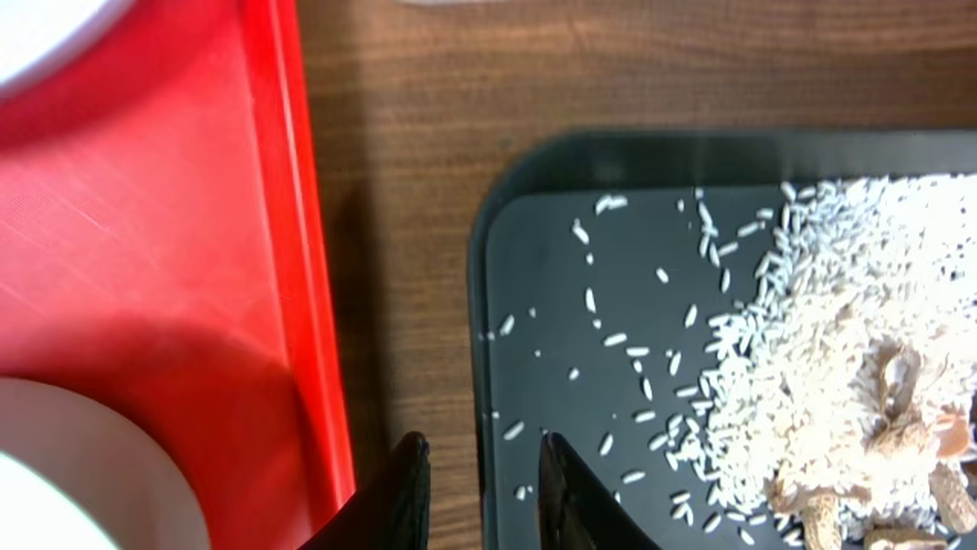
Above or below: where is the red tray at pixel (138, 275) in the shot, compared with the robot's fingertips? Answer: The red tray at pixel (138, 275) appears above the robot's fingertips in the shot.
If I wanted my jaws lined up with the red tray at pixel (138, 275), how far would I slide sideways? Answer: Probably 8.5 centimeters left.
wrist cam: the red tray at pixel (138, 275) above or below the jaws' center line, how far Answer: Target offset 2.0 centimeters up.
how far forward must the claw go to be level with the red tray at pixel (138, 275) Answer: Around 3.7 centimeters to go.
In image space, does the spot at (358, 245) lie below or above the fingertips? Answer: In the image, the spot at (358, 245) is above the fingertips.
